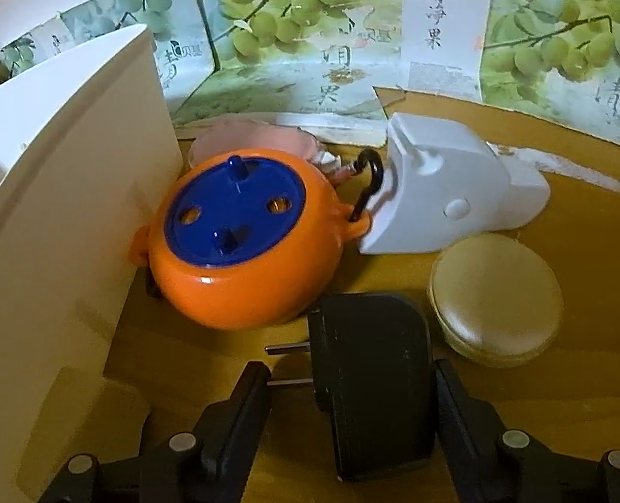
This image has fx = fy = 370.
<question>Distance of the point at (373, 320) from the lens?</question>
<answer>4.3 inches</answer>
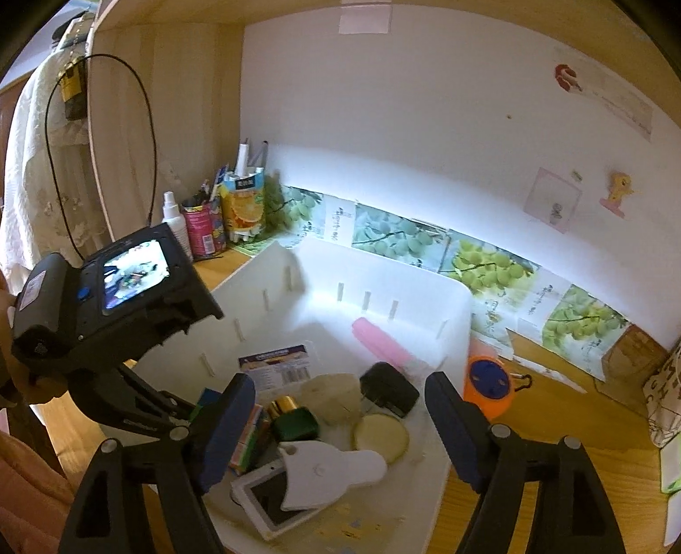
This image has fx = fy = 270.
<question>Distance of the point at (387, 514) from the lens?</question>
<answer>5.6 inches</answer>
